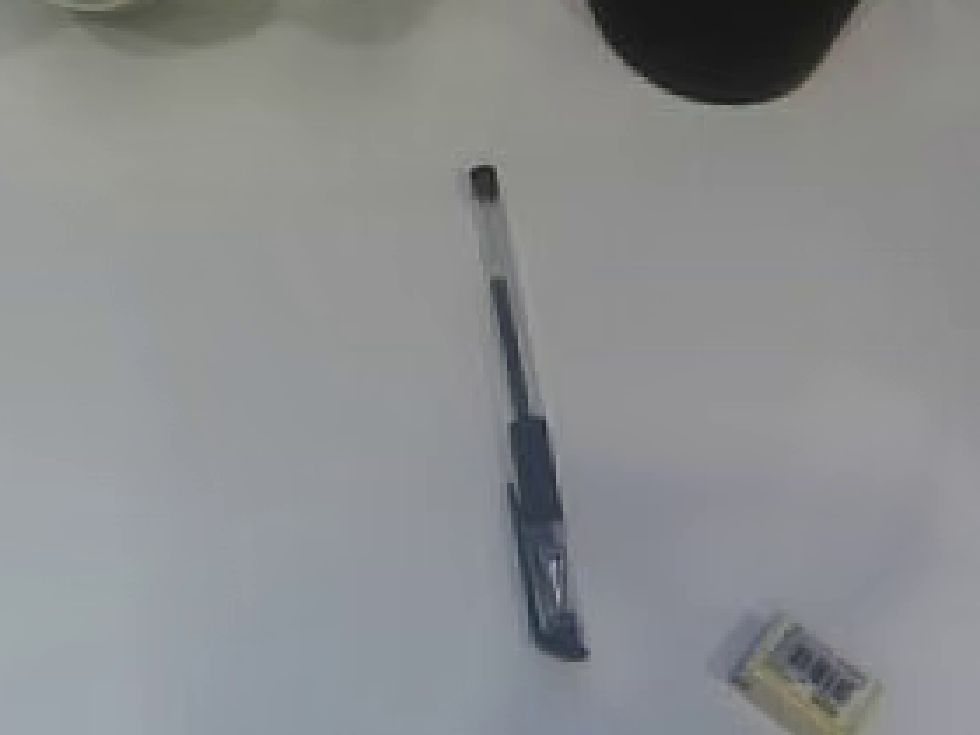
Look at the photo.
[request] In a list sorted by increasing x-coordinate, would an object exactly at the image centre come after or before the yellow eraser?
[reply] before
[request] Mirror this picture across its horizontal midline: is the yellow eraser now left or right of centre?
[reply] right
